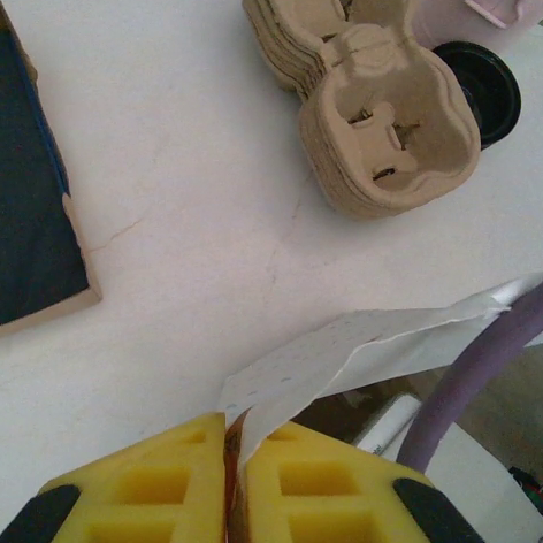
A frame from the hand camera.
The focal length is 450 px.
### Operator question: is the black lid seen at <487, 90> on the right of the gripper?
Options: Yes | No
Yes

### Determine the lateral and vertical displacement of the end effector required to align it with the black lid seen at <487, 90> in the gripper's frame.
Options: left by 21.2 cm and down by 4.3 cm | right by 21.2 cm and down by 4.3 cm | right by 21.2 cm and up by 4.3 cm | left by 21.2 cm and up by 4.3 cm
right by 21.2 cm and up by 4.3 cm

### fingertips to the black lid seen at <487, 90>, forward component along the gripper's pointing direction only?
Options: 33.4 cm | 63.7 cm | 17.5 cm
33.4 cm

